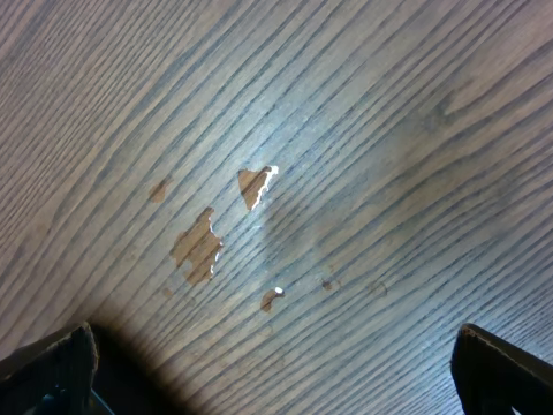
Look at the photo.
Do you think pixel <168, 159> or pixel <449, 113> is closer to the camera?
pixel <449, 113>

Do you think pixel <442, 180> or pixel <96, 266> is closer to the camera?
pixel <442, 180>

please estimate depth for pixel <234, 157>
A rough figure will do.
8 inches

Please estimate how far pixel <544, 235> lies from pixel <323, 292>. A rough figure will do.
5 inches

